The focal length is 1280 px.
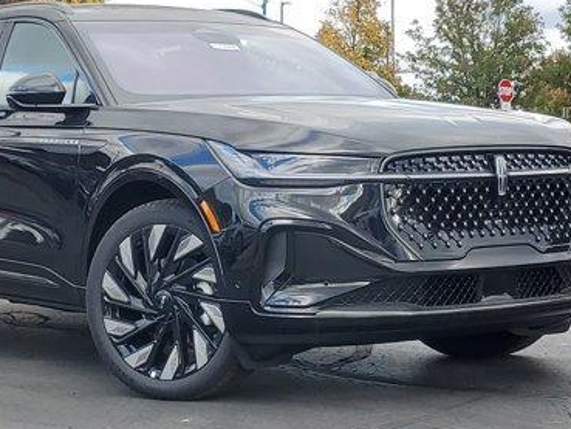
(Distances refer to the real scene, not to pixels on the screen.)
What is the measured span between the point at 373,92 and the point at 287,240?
79.5 inches

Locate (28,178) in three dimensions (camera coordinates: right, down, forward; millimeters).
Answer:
(-1246, -171, 6166)

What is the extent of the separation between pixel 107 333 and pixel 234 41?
74.5 inches

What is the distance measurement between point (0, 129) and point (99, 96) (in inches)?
29.7

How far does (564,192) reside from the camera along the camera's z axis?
18.6 ft

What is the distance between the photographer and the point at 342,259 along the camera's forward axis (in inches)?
198

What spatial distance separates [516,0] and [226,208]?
51338 millimetres

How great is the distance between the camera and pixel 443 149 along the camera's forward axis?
5.17 metres

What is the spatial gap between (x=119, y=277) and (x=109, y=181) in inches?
17.3

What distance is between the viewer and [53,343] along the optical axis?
286 inches

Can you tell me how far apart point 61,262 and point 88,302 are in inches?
14.9

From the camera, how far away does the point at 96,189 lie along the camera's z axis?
576cm

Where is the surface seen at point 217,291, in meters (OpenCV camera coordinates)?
(-0.27, 0.31, 5.17)

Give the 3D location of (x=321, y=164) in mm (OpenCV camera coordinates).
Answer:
(140, -195, 5055)

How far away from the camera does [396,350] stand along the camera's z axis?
6.91 metres

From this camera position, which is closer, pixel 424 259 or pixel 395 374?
pixel 424 259

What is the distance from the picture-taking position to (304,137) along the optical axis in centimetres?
511

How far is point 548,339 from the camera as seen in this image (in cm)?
720

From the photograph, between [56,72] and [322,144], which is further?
[56,72]

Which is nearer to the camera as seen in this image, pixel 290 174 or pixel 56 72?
pixel 290 174

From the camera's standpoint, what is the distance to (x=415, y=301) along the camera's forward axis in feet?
16.8
